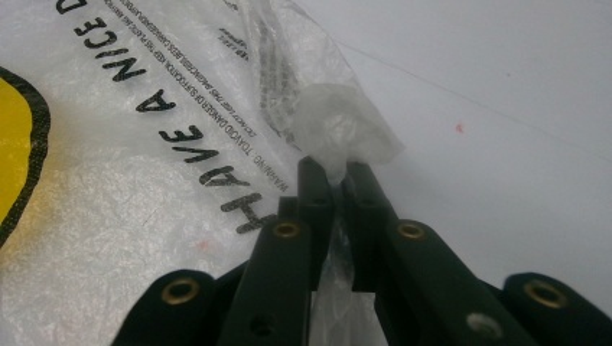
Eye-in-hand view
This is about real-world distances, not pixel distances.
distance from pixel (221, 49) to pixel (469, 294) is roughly 13.9 cm
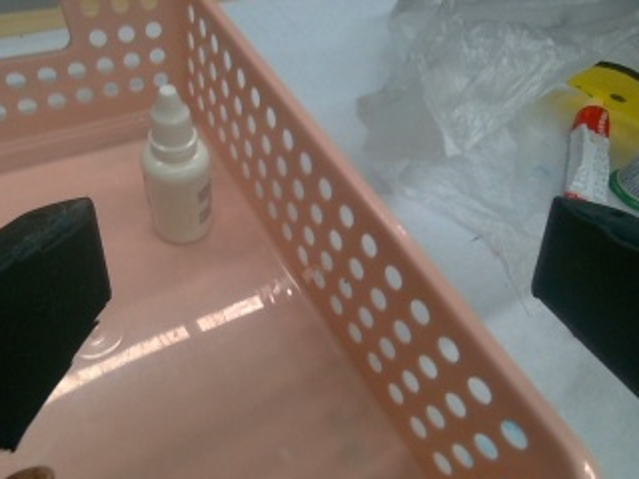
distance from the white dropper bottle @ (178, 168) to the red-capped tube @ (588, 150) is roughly 28.1 cm
